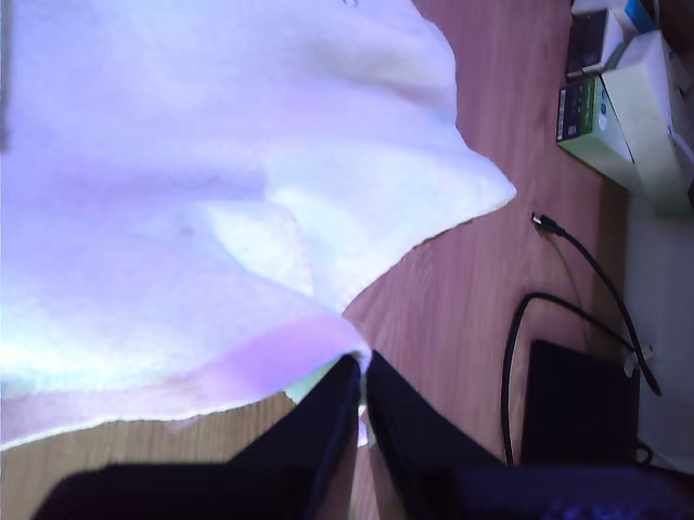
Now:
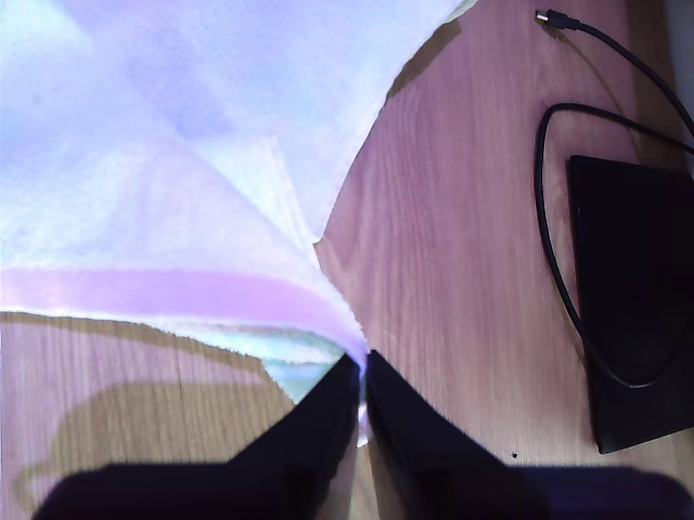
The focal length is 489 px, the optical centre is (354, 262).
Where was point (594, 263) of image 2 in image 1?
[537, 437]
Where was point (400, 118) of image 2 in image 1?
[415, 288]
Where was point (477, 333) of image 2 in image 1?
hidden
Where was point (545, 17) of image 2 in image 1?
[539, 221]
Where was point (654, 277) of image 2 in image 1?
[580, 456]
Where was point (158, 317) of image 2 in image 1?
hidden
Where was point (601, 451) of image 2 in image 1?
out of view
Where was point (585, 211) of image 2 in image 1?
[538, 389]
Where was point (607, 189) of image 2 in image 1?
[559, 372]
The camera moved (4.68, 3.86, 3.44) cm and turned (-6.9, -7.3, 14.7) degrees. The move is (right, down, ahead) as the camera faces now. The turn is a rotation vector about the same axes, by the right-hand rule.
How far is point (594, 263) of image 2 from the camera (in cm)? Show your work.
In image 1: (537, 437)
Lens distortion: small
With the camera's turn undone = (537, 437) rotated by (6.9, 7.3, -14.7) degrees = (638, 321)
Shift in y = 321 - 263 = 58 px
Pixels from centre = 321 - 262 = 59 px
Depth = (focal length · move down - pixels from centre · move ahead) / shift = (489 · 3.86 - 59 · 3.44) / 58 = (1887.54 - 202.96) / 58 = 1684.58 / 58 = 29.0 cm
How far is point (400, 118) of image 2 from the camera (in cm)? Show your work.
In image 1: (415, 288)
Lens distortion: small
With the camera's turn undone = (415, 288) rotated by (6.9, 7.3, -14.7) degrees = (476, 205)
Shift in y = 205 - 118 = 87 px
Pixels from centre = 205 - 262 = -57 px
Depth = (focal length · move down - pixels from centre · move ahead) / shift = (489 · 3.86 - (-57) · 3.44) / 87 = (1887.54 - (-196.08)) / 87 = 2083.62 / 87 = 23.9 cm
